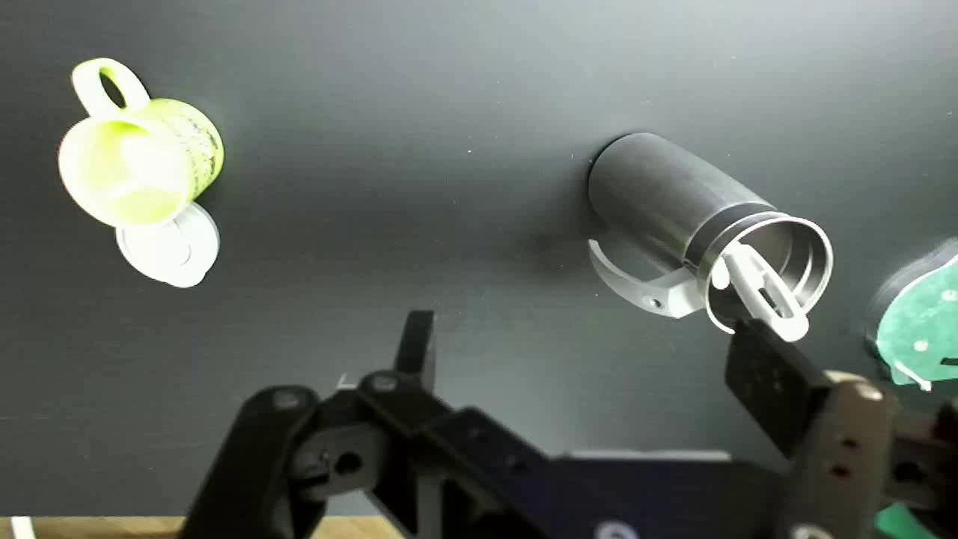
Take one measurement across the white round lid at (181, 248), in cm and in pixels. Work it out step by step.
Actual size: about 8.4 cm
Opposite edges: (131, 265), (218, 236)
Size in pixels = sqrt((218 - 131)^2 + (265 - 236)^2) = 92 px
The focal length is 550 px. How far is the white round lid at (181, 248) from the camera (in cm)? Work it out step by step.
Depth = focal length * actual size / size in pixels = 550 * 8.4 / 92 = 50.2 cm
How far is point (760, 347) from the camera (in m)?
0.143
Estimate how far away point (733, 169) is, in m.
0.563
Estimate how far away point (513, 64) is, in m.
0.492
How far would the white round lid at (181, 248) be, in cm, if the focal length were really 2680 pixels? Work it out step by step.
Depth = focal length * actual size / size in pixels = 2680 * 8.4 / 92 = 244.7 cm
